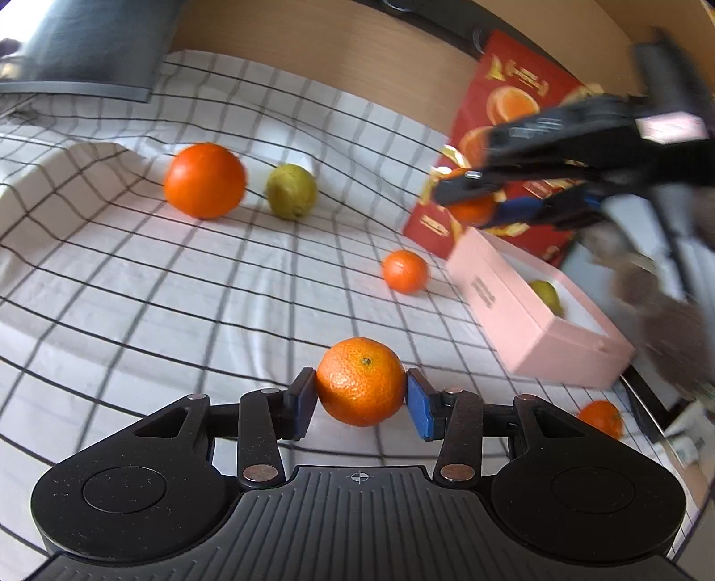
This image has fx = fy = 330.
Let me know the depth of the checked cloth located at (134, 291). Roughly is fine. Don't use digits.
Eighteen centimetres
How much further from the lens than the spot at pixel (619, 434) is the spot at pixel (155, 96)? Roughly is fine. Don't use digits.
Twelve centimetres
The small mandarin located at (405, 271) or the spot at pixel (82, 249), which one's closer?
The spot at pixel (82, 249)
Quick one: how much further out is the spot at pixel (572, 51) than the spot at pixel (402, 568)? Roughly is fine. Don't use digits.
Thirty-three centimetres
Could you estimate how far the pink box located at (527, 322) is from the camera? Roughly is fine. Don't use digits.
Twenty-seven centimetres
closer to camera: the spot at pixel (274, 278) or the spot at pixel (249, 470)?
The spot at pixel (249, 470)
